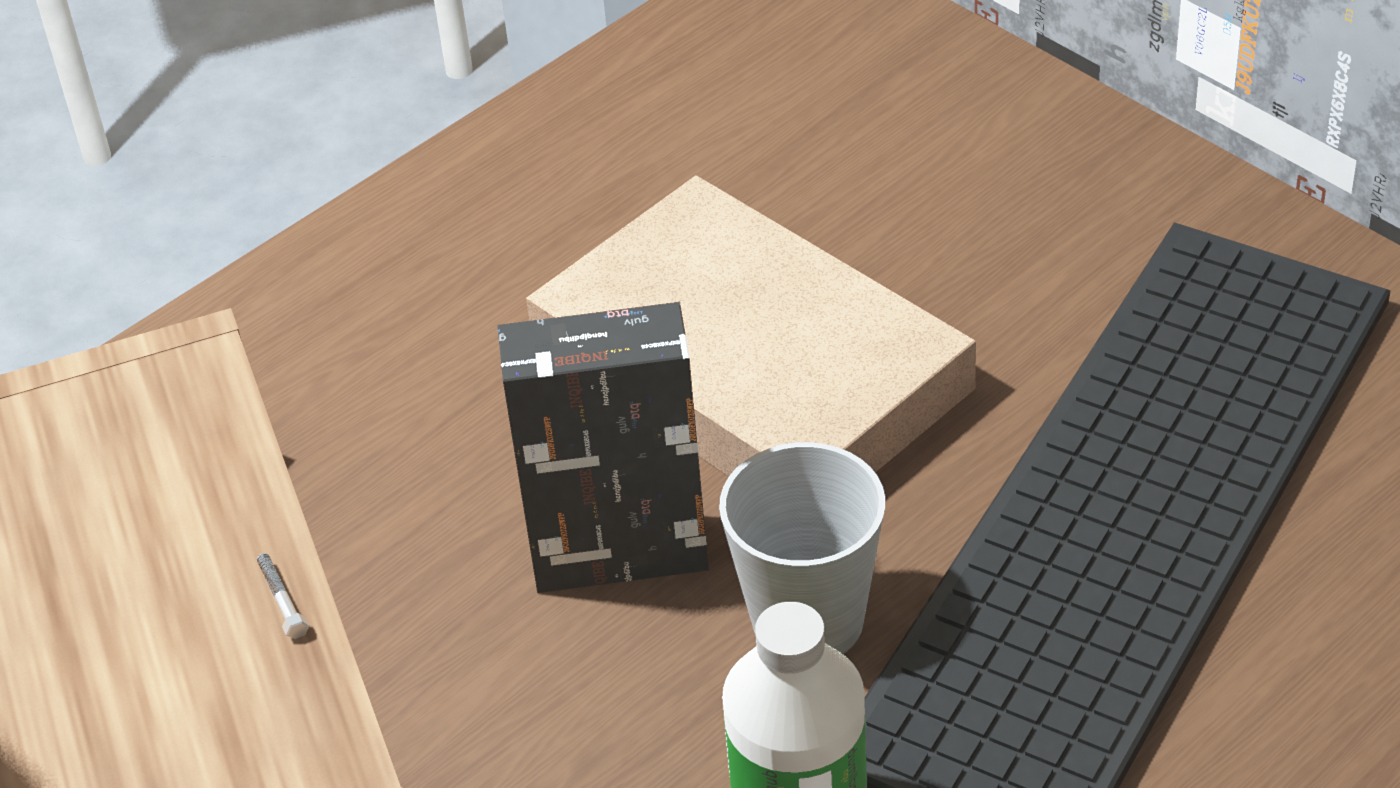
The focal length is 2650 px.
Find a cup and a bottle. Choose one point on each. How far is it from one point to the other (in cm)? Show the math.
Cup: pixel (805, 524), depth: about 135.5 cm
Bottle: pixel (794, 708), depth: about 116.7 cm
Gap in the image plane: about 7.3 cm
Depth gap = 135.5 - 116.7 = 18.8 cm
Straight-line distance = sqrt(gap in the image plane^2 + depth gap^2) = sqrt(7.3^2 + 18.8^2) = 20.2 cm
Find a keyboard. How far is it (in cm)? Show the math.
Pixel: (1120, 525)
Edges: (1011, 473), (1226, 593)
Size in pixels = sqrt((1226 - 1011)^2 + (593 - 473)^2) = 246 px
Physical size: about 13.3 cm
Depth = focal length * physical size / size in pixels = 2650 * 13.3 / 246 = 143.3 cm
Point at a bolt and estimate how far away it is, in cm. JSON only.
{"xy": [292, 618], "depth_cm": 94.9}
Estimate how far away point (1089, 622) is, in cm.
132.8
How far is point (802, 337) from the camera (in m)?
1.452
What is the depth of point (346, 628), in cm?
137.7
